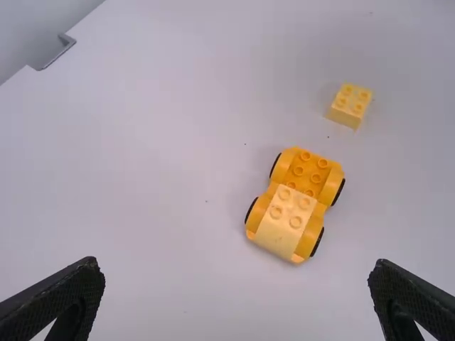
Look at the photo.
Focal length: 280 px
(1) Give me the depth of the pale yellow block near (x=348, y=108). I need it in cm. Round it. Number only.
Solution: 27
(2) For alignment with the pale yellow block near (x=348, y=108), how much vertical motion in the tool frame does the gripper need in cm? Round it.
Solution: up 1
(3) Would the gripper have to move left or right to meet the pale yellow block near (x=348, y=108)?
Solution: right
